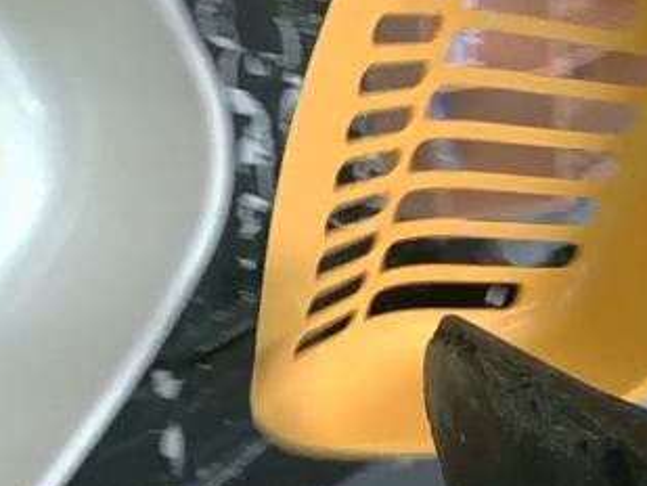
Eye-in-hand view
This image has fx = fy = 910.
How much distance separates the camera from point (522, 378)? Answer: 115 mm, roughly.
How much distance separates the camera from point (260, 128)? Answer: 487 mm, roughly.
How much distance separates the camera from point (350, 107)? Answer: 150 mm, roughly.
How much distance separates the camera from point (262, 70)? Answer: 483 mm, roughly.
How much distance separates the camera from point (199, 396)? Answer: 475 mm, roughly.
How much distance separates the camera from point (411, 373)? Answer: 189 mm, roughly.
